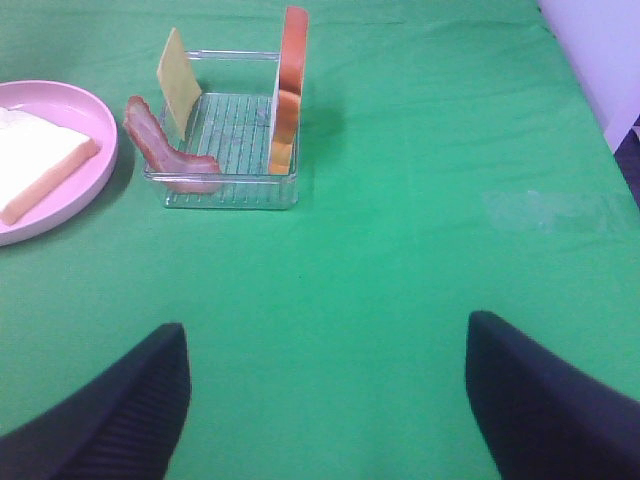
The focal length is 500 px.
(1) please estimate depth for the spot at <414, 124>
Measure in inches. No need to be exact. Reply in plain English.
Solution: In camera coordinates, the spot at <414, 124> has a depth of 22in.
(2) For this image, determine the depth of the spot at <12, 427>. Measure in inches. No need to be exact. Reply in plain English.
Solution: The estimated depth of the spot at <12, 427> from the camera is 13in.
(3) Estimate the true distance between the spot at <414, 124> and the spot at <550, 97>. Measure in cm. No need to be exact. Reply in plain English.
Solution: A string stretched from the spot at <414, 124> to the spot at <550, 97> would measure 17cm.
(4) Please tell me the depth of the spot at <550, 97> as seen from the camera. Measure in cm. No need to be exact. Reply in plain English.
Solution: Measured from the camera, the spot at <550, 97> is 59cm away.
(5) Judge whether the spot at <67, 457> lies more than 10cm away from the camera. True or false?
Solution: false
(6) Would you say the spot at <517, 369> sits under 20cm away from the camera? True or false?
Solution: true
